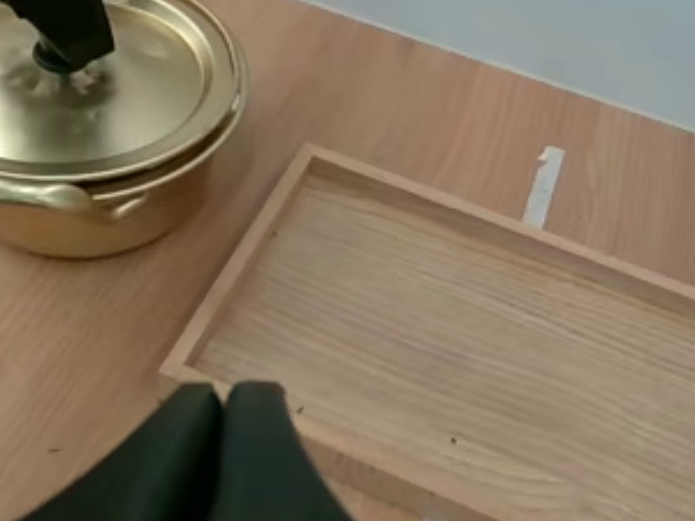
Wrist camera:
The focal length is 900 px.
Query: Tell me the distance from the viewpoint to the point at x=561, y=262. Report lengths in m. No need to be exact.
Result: Close to 0.47 meters.
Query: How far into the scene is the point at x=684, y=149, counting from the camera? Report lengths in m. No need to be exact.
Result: Maybe 0.55 meters.
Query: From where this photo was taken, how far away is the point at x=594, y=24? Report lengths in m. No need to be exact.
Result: Its depth is about 0.53 meters.
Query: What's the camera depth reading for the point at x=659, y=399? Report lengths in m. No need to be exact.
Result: It's about 0.43 meters away.
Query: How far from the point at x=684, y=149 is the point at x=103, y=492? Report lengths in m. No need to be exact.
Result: Just about 0.53 meters.
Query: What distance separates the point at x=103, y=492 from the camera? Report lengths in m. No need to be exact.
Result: Roughly 0.09 meters from the viewpoint.
